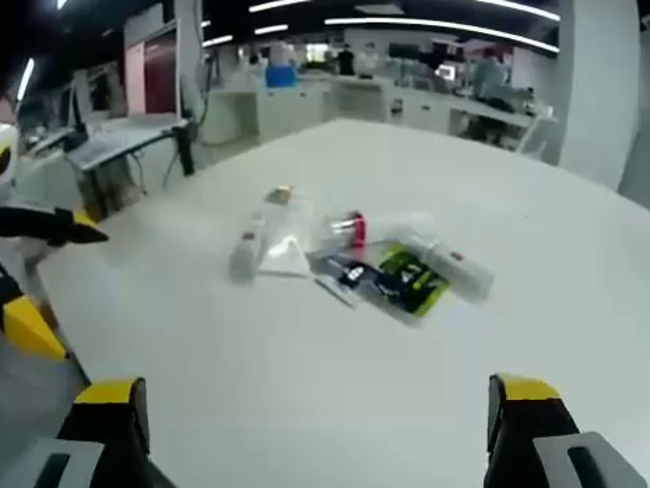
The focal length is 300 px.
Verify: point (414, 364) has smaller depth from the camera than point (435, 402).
no
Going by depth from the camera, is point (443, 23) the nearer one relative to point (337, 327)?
no
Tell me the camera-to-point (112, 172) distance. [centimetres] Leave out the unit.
149.3
